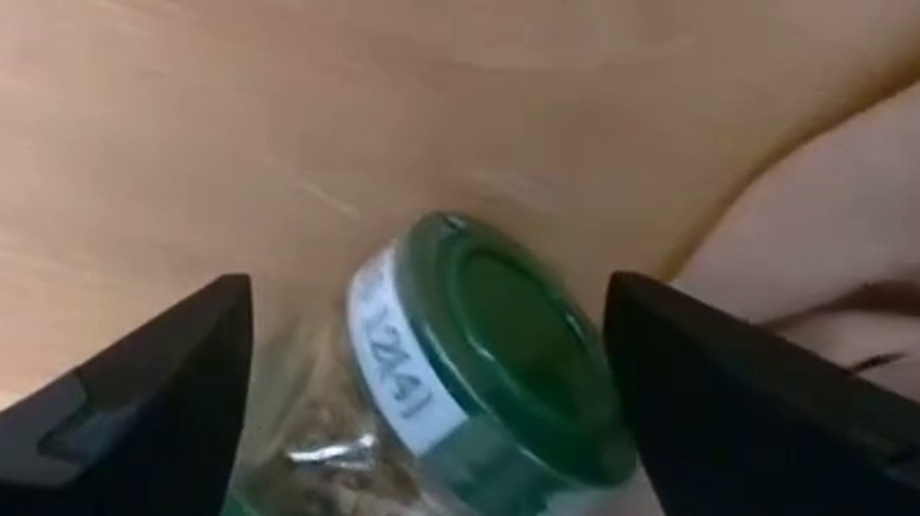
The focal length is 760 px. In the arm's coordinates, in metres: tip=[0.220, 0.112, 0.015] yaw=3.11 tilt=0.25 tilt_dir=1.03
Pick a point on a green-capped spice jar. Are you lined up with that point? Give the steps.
Green-capped spice jar: pixel (458, 399)
Where the gripper would land: (442, 303)
Gap right in the picture ≈ 0.003 m
Gap up in the picture ≈ 0.000 m
Picture right, in the arm's axes = (cos(yaw), sin(yaw)) = (cos(3.11), sin(3.11)) = (-1.000, 0.032)
Picture up, in the arm's axes = (-sin(yaw), cos(yaw)) = (-0.032, -1.000)
Move = gap right · picture right + gap up · picture up = 0.003 · (-1.000, 0.032) + 0.000 · (-0.032, -1.000) = (-0.003, 0.000) m
Goal = tip + move = (0.220, 0.112) + (-0.003, 0.000) = (0.217, 0.112) m
Distance to move = √((-0.003)² + 0.000²) = 0.003 m
Lined up (within 0.02 m)? 0.003 < 0.02, so yes
